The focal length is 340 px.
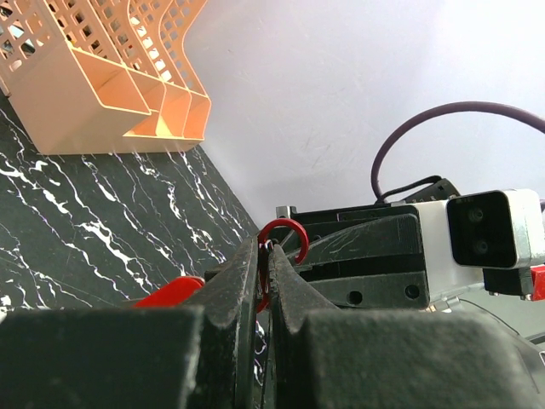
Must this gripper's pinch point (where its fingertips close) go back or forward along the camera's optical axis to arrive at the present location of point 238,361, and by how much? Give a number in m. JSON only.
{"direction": "back", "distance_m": 0.095}

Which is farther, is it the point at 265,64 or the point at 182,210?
the point at 265,64

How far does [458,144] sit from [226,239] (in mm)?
514

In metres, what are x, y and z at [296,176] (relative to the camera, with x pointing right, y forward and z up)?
(0.069, 0.763, 0.069)

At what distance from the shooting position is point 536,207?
174 mm

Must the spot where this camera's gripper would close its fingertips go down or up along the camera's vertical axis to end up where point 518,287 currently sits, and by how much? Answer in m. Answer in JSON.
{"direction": "down", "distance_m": 0.024}

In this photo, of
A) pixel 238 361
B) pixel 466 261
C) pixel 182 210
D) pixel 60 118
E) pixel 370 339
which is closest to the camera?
pixel 370 339

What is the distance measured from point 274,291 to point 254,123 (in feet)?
2.185

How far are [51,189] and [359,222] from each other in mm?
290

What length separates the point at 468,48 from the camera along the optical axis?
24.46 inches

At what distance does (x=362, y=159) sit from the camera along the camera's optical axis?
732mm

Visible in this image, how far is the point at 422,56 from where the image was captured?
63.7 centimetres

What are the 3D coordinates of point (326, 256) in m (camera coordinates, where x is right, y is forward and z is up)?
(0.033, 0.184, -0.027)

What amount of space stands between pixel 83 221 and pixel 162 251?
0.365 feet

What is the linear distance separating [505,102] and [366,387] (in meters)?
0.799

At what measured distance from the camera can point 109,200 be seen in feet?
1.258

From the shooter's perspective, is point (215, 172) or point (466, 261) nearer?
point (466, 261)

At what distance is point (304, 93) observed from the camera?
69.0cm

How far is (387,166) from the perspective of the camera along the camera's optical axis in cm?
72.3

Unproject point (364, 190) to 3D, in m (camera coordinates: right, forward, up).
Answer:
(0.222, 0.758, 0.037)

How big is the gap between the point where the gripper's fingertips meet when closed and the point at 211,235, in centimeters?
42.2

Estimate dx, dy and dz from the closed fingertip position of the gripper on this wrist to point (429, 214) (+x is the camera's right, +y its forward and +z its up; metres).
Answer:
(0.103, 0.057, 0.014)

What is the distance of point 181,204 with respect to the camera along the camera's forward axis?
0.525 metres

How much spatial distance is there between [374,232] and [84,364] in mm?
178

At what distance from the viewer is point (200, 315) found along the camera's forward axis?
0.117ft

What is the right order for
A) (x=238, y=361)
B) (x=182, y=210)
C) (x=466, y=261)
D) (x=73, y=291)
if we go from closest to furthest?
(x=238, y=361), (x=466, y=261), (x=73, y=291), (x=182, y=210)

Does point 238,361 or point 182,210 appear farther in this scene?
point 182,210
